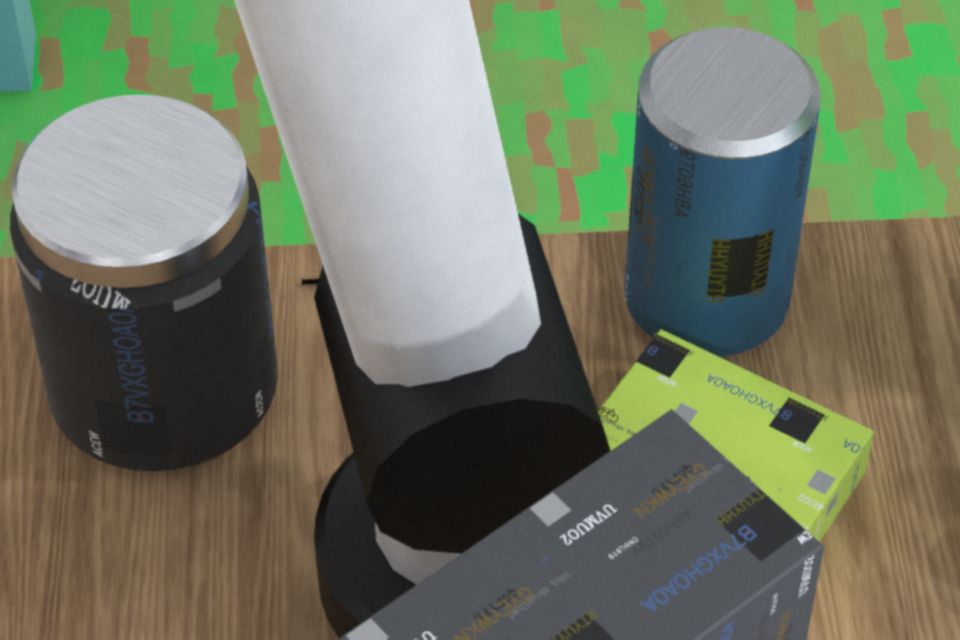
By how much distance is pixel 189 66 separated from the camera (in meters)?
2.398

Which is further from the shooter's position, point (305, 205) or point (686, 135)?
point (686, 135)

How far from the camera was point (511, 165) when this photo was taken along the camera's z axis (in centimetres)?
231.3

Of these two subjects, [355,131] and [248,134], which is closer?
[355,131]

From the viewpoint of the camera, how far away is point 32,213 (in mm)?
843

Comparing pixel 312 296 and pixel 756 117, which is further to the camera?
pixel 312 296

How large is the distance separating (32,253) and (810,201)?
150.7 centimetres

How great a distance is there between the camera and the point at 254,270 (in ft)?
2.864

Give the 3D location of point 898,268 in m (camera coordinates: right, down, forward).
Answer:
(0.169, -0.021, 0.987)

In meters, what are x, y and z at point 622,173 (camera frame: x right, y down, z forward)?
(0.135, -0.138, 2.306)

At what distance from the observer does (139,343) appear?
85.7cm

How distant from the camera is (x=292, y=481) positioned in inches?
36.23

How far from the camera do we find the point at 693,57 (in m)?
0.891

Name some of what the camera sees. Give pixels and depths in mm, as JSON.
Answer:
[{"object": "jar", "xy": [145, 281], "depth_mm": 838}]

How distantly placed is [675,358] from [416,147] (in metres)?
0.277

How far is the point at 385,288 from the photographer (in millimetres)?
716

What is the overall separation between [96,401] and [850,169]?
1513 mm

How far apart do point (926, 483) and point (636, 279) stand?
0.442 ft
